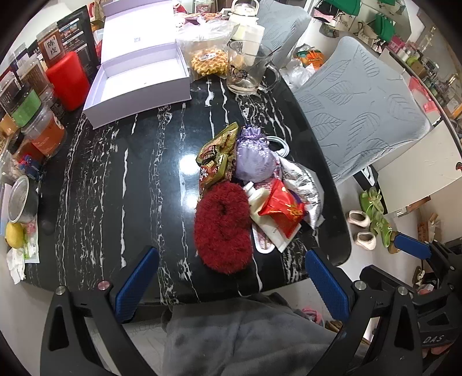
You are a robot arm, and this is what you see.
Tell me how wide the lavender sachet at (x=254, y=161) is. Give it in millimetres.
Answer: 54 millimetres.
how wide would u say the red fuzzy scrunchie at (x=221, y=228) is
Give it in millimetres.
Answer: 69 millimetres.
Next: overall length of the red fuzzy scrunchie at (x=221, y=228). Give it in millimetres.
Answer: 106 millimetres.
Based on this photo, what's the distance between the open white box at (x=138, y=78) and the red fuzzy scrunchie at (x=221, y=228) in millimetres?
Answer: 425 millimetres.
